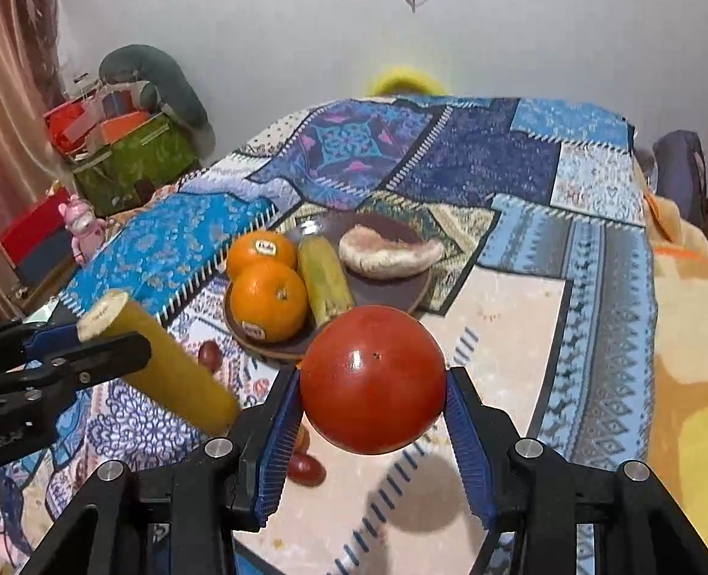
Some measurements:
The depth of pixel [404, 74] is one hundred twenty centimetres.
The 3D distance between pixel [257, 402] and pixel [404, 74] comes to one hundred thirty centimetres.
From the camera, pixel [448, 267] is more distant than pixel [257, 402] by eight centimetres.
The segment joining pixel [448, 267] and pixel [402, 335] has a length of twenty-five centimetres.
